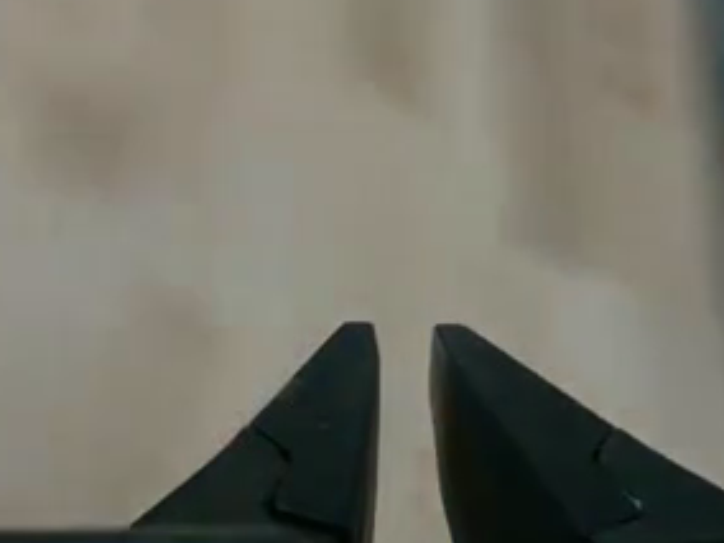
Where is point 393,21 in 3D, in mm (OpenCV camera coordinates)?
(12, -95, 309)

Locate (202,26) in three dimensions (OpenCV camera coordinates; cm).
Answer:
(-5.6, -8.6, 28.4)

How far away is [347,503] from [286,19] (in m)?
0.259

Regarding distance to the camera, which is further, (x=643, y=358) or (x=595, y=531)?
(x=643, y=358)

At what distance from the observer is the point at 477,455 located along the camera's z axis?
0.084 meters

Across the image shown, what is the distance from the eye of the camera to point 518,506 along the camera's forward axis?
73 mm

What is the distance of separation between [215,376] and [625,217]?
16.4 centimetres

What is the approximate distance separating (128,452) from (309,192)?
0.101 meters

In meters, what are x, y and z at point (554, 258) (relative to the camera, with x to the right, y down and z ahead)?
(0.068, -0.005, 0.297)

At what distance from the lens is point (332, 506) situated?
0.203 ft

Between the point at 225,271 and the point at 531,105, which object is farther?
the point at 531,105

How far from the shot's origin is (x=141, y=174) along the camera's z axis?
0.262 metres

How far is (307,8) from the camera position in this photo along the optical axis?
0.299 metres

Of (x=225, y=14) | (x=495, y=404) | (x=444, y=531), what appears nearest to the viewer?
(x=495, y=404)

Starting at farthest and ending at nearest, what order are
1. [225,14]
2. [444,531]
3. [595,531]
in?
[225,14] > [444,531] > [595,531]

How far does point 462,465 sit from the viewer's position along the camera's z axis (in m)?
0.090

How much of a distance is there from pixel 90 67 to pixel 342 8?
0.313 feet

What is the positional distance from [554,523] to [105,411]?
19.5 centimetres

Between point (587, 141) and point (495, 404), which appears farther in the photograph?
point (587, 141)

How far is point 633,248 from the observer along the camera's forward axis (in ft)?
1.012

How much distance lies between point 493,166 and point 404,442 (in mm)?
106

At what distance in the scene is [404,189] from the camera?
288 millimetres

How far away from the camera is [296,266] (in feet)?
0.879
